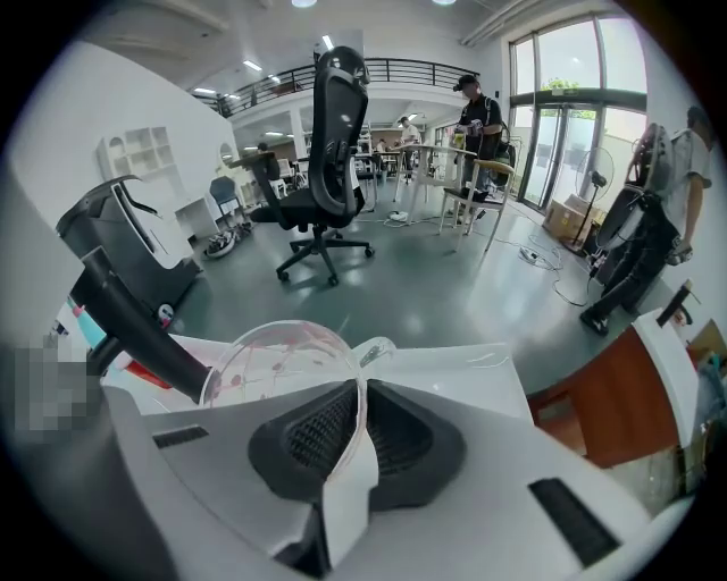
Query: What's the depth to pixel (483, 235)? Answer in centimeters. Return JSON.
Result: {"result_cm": 150.4}
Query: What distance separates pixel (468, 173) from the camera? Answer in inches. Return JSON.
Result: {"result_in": 52.2}
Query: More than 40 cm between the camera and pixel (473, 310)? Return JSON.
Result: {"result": true}
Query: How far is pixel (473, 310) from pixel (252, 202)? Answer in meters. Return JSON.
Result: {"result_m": 4.212}
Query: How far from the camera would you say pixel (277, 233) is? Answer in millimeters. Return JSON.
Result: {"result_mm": 1663}
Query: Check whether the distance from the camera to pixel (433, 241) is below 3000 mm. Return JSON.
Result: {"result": true}
